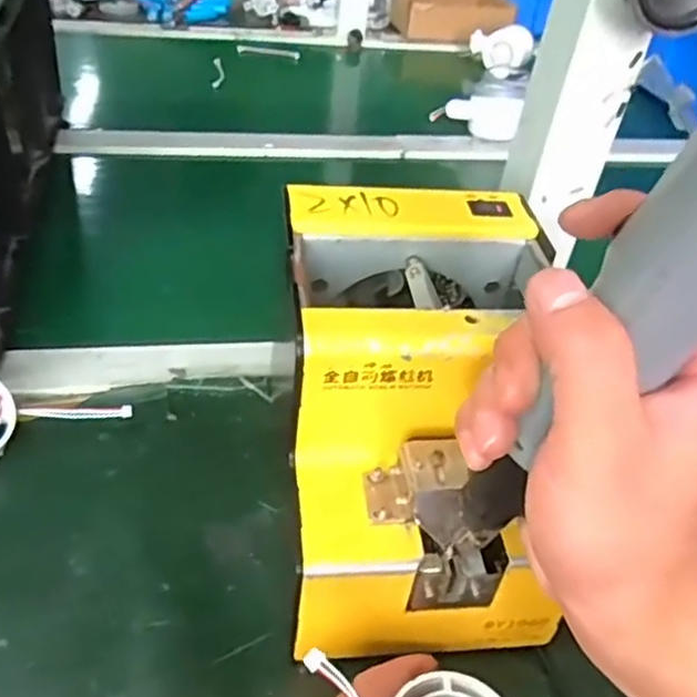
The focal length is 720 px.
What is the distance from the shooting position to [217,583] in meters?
0.349

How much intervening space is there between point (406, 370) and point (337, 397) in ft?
0.099

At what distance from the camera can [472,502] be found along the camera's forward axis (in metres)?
0.264

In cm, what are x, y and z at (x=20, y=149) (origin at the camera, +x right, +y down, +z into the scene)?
(-28.4, -17.3, 61.8)

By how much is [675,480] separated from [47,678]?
26.7 cm

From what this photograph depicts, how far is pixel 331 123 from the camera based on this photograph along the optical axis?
1.048 m

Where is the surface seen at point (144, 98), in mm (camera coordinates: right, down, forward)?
(-277, -340, 972)

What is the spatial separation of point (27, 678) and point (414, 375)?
212 millimetres

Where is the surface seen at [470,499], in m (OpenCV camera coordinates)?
(0.045, 0.056, 0.264)

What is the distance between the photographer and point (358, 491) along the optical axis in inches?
11.73

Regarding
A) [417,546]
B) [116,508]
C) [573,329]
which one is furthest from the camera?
[116,508]

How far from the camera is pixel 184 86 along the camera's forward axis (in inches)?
38.75

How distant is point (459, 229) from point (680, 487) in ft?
0.609

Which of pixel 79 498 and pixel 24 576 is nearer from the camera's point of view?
pixel 24 576

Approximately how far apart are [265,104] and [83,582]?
0.820m

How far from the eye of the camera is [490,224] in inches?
13.87

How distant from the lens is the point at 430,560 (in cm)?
28.6

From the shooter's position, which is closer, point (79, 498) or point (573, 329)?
point (573, 329)

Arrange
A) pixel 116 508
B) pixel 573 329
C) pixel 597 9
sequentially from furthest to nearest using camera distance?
pixel 116 508 → pixel 597 9 → pixel 573 329

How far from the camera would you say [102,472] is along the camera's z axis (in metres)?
0.393

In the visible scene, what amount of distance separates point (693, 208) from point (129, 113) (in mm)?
934

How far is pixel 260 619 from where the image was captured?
0.340 m
